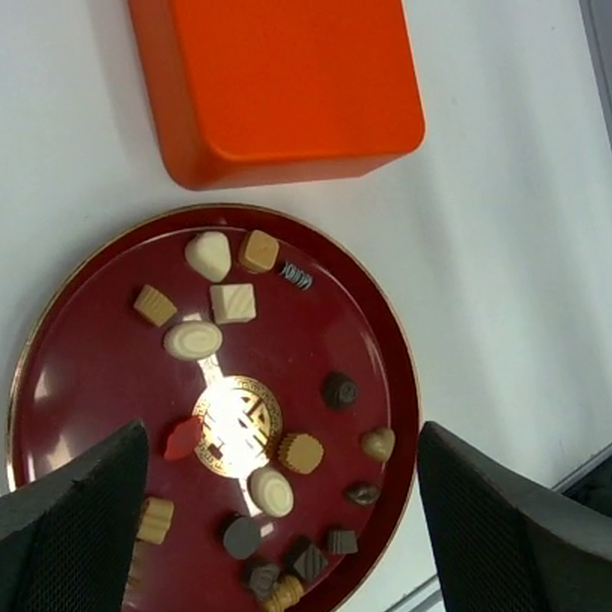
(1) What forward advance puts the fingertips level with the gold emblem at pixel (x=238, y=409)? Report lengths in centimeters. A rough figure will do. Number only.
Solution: 16
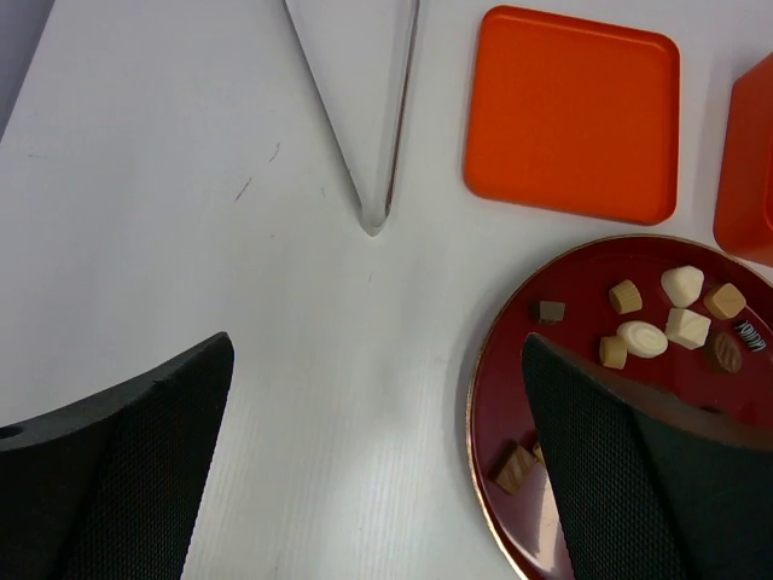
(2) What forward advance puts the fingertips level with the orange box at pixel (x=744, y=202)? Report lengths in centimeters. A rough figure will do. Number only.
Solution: 22
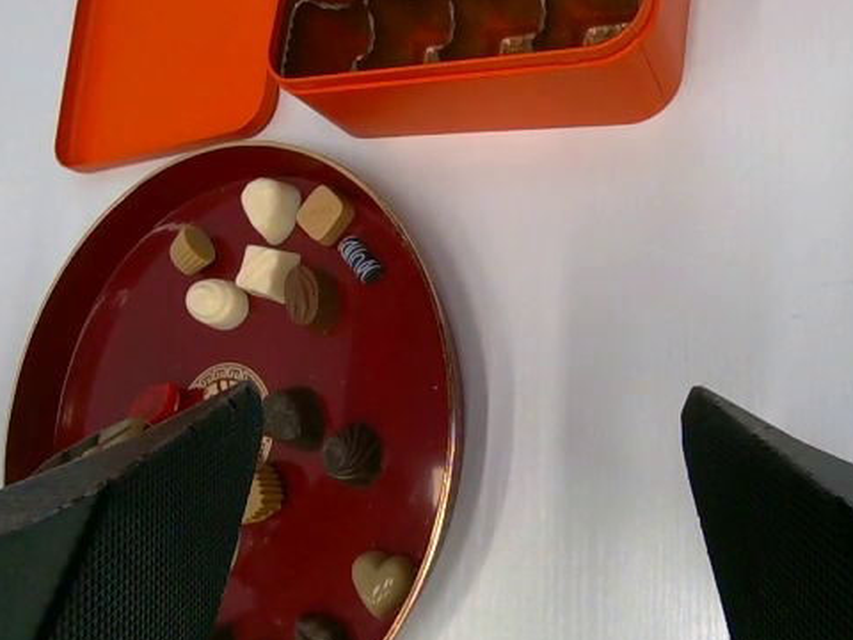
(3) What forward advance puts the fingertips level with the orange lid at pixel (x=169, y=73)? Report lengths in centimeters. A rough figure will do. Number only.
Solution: 33
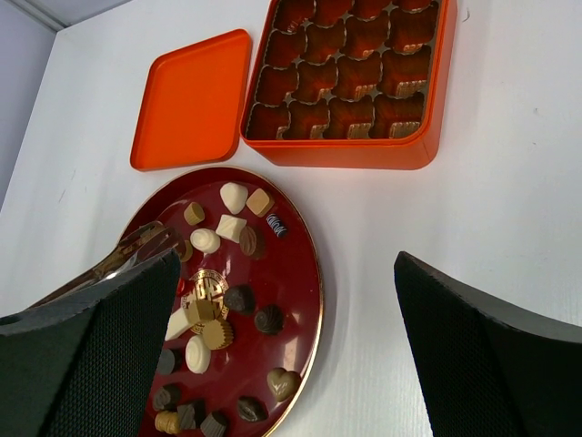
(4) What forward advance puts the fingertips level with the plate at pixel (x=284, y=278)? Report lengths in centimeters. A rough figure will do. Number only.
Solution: 10
